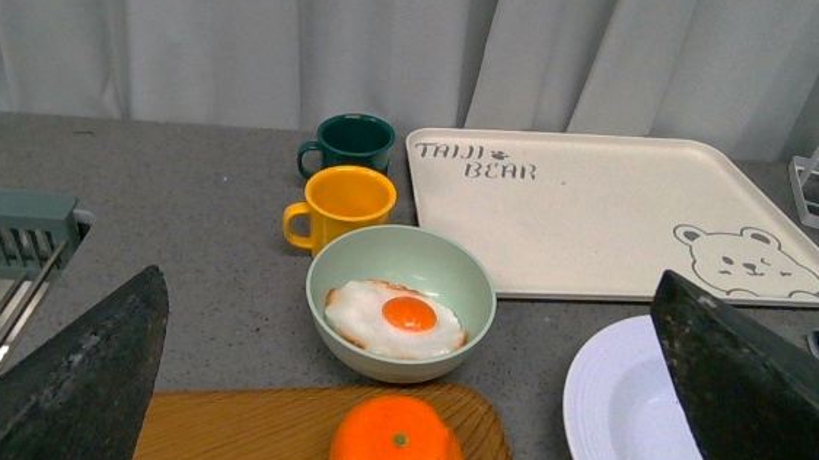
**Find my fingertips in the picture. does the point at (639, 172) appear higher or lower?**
Higher

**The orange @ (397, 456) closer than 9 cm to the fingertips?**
No

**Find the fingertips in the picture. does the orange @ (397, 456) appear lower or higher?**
Lower

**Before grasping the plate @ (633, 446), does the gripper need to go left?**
No

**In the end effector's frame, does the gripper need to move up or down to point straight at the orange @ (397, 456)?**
Down

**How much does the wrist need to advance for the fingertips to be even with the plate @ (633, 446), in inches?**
Approximately 6.1 in

